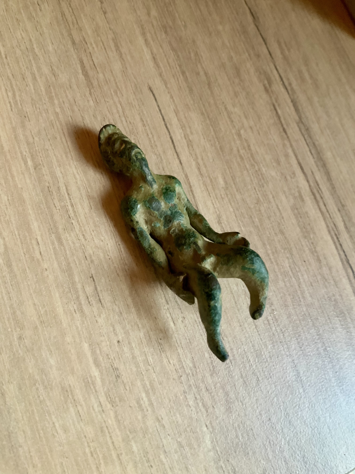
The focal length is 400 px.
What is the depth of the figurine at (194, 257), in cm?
14.0
